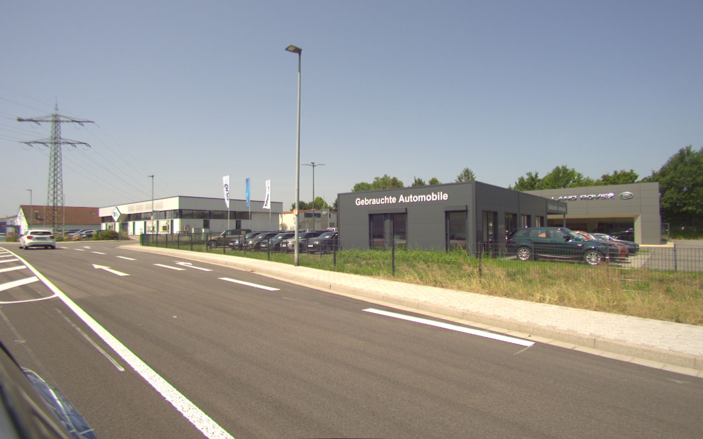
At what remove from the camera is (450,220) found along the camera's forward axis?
1975 cm

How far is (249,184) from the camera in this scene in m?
44.9

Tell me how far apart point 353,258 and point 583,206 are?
34.3m

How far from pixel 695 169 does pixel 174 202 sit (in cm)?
8923

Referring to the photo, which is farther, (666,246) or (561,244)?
(666,246)

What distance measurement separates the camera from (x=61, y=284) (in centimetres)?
1059

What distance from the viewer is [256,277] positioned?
42.4 feet

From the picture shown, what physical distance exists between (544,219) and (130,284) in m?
28.6

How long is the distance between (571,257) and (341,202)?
534 inches

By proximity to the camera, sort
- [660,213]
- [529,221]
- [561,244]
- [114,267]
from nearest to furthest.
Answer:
[114,267] → [561,244] → [529,221] → [660,213]

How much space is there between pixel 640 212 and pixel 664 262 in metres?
22.9

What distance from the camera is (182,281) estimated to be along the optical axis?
11.5 m

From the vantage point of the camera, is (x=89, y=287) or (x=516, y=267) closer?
(x=89, y=287)

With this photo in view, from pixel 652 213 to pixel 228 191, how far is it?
46298 mm

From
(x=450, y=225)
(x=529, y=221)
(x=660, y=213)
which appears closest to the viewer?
(x=450, y=225)

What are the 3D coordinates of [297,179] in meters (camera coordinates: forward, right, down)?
(13.91, -1.84, -1.45)

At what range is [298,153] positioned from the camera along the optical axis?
14.0m

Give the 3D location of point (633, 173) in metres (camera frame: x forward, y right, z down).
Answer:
(73.41, 57.76, -8.66)

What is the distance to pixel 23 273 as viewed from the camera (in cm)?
1311

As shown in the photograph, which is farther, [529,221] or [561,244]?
[529,221]

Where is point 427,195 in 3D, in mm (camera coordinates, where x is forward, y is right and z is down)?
(20445, 4539, -1216)

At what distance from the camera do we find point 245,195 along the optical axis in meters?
45.9

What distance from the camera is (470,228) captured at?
22.6 m
